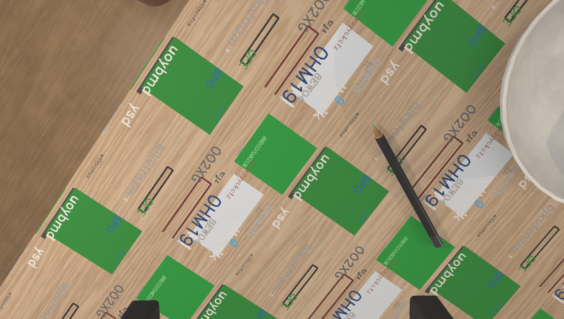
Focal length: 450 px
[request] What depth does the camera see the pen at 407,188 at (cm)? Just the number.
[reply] 41.9
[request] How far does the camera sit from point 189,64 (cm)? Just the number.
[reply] 40.2
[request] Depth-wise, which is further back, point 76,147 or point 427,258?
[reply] point 76,147
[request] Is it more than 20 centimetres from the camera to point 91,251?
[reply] Yes
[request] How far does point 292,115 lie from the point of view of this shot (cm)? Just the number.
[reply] 41.2
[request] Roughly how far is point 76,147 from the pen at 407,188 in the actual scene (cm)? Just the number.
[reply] 83.2
